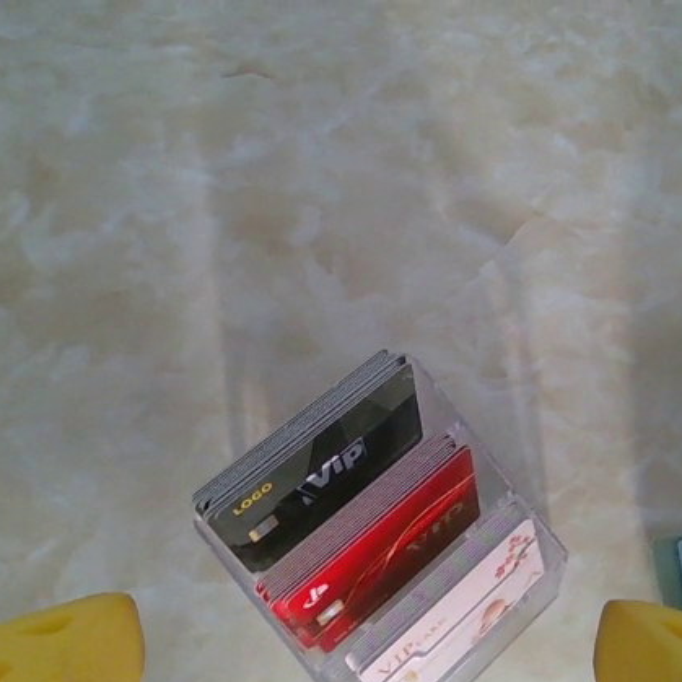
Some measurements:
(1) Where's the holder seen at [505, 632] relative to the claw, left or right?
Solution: Right
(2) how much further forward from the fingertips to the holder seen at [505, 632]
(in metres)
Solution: 0.131 meters
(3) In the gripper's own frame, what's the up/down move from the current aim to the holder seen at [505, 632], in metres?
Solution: Down 0.138 meters
